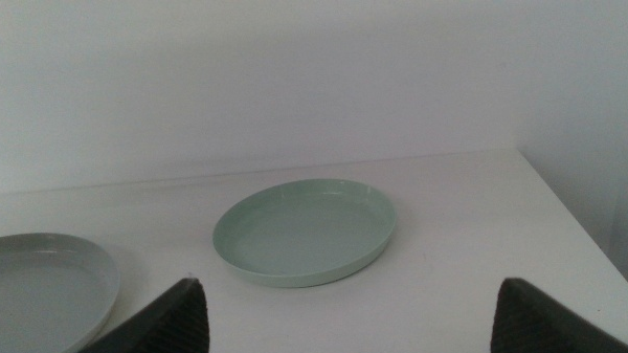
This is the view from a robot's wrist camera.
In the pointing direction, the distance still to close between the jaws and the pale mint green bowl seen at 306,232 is 34.1 cm.
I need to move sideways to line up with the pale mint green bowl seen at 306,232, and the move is 2.6 cm to the left.
